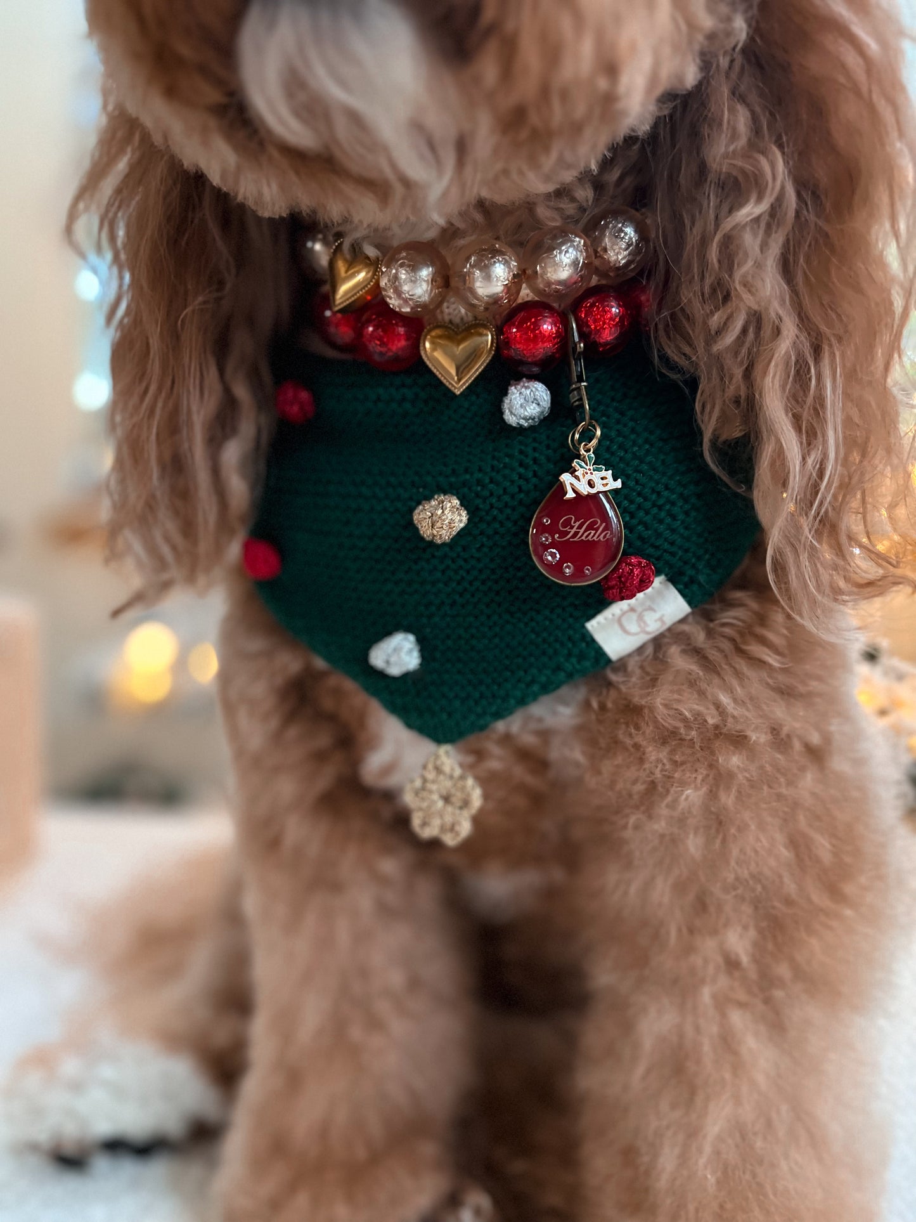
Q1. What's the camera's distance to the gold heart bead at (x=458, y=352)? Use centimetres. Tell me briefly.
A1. Roughly 44.0 cm from the viewpoint.

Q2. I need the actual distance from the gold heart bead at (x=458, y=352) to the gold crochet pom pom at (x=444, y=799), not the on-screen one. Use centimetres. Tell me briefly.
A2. It's about 12.7 cm.

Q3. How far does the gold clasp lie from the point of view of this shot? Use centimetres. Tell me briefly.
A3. 43.4 cm.

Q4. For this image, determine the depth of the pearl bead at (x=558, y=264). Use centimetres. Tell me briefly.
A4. Its depth is about 43.2 cm.

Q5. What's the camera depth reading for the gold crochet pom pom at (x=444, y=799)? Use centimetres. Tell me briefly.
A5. Depth: 46.8 cm.

